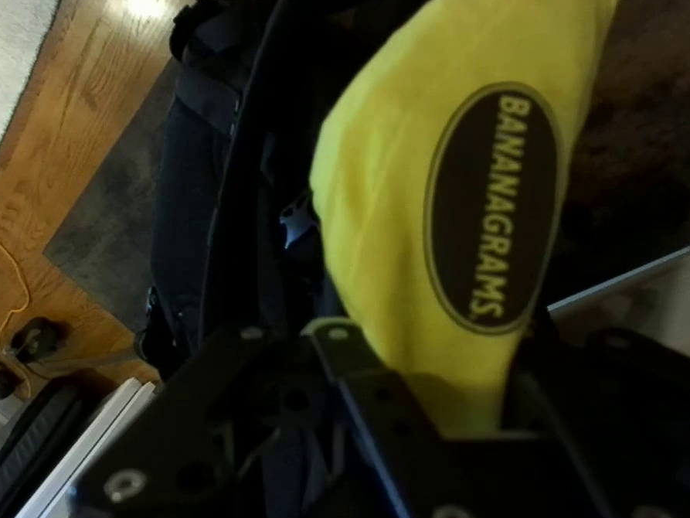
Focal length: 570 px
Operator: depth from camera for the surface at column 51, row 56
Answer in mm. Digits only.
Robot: 1542
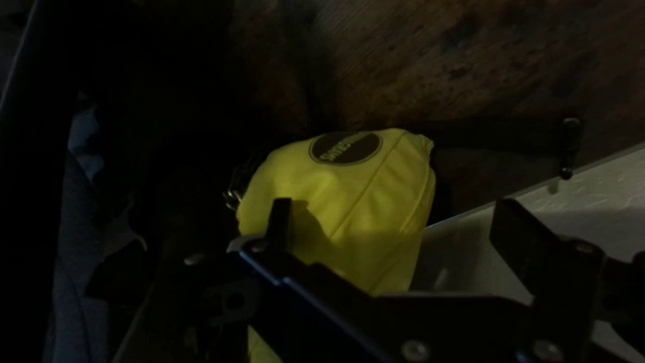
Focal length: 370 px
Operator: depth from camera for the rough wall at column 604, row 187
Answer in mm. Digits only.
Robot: 230
